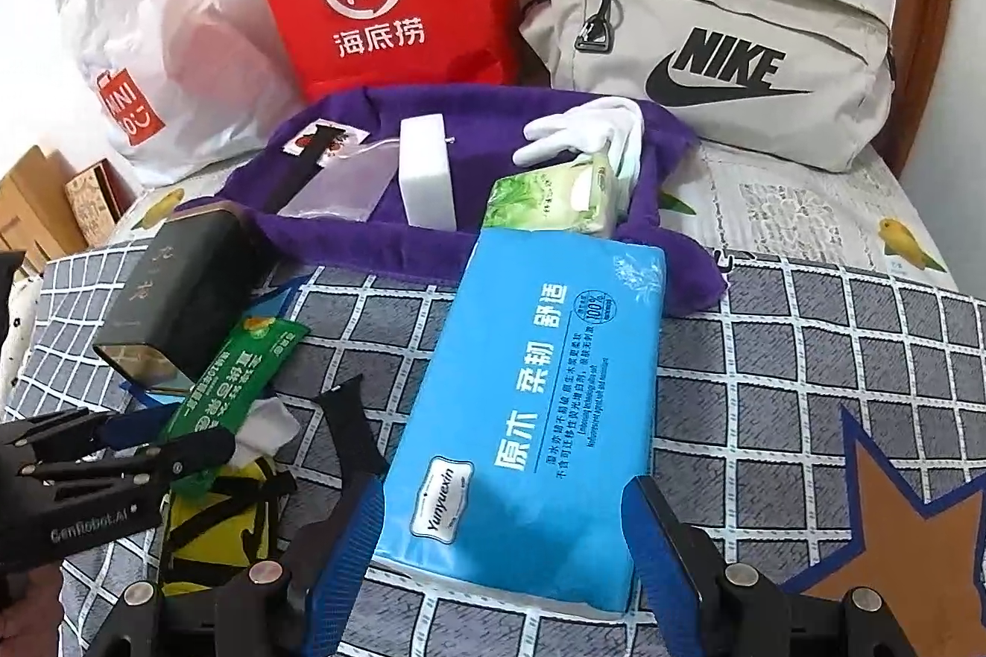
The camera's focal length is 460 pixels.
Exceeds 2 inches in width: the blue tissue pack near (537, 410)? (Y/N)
Y.
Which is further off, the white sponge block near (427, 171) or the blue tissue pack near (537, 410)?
The white sponge block.
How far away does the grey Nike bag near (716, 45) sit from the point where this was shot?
10.6 inches.
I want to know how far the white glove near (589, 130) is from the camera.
11.0 inches.
